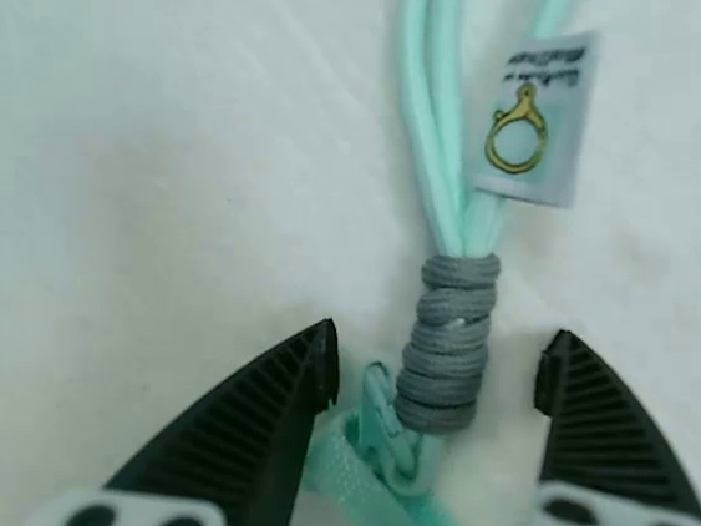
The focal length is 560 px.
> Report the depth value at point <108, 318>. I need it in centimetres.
15.9cm or so.
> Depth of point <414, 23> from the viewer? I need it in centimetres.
12.5cm from the camera.
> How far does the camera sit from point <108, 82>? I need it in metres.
I'd estimate 0.150m.
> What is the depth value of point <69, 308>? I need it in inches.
Around 6.4in.
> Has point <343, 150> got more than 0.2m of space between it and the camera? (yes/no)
no
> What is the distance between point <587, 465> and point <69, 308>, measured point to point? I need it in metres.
About 0.140m.
